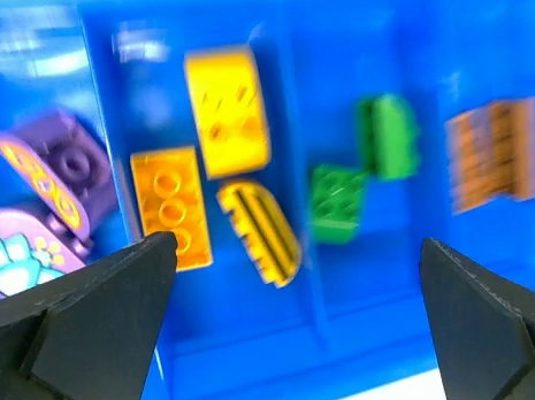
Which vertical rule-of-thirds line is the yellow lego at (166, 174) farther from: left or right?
Right
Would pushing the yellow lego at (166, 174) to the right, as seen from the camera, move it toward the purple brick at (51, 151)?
No
